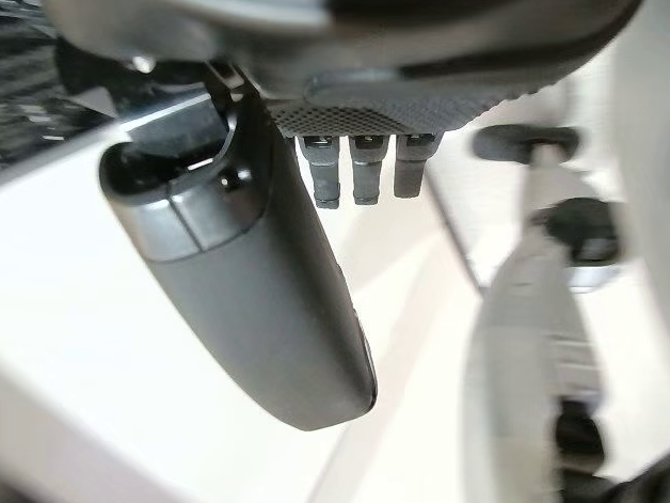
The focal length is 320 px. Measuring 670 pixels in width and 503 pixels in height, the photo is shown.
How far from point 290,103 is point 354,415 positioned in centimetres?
8.6

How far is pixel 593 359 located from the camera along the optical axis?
267mm

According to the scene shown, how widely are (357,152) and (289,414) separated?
0.120m

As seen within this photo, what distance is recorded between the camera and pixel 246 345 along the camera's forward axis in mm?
68

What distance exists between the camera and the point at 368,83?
5.7 cm

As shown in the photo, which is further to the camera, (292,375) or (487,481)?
(487,481)

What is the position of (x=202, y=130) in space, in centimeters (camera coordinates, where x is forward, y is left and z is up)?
(5.1, 2.1, 1.9)

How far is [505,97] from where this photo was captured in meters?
0.064

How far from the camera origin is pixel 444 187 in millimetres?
820

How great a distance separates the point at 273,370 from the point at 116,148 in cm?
5.3

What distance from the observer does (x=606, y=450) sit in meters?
0.214

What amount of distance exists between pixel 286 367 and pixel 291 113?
60 millimetres

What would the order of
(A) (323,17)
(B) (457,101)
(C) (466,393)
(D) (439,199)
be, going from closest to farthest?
1. (A) (323,17)
2. (B) (457,101)
3. (C) (466,393)
4. (D) (439,199)

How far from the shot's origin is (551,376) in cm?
25.2

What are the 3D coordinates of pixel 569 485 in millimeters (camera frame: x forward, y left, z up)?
(196, -146, -146)

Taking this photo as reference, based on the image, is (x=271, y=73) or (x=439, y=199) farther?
(x=439, y=199)

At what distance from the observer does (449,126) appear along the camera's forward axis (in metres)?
0.084

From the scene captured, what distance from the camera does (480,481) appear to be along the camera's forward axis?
0.214m

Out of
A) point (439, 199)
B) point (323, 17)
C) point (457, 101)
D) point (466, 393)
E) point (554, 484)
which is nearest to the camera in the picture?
point (323, 17)

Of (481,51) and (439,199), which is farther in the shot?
(439,199)

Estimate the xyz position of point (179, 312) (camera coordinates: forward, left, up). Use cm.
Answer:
(6.6, 3.2, -1.2)

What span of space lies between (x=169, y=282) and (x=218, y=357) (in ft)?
0.074
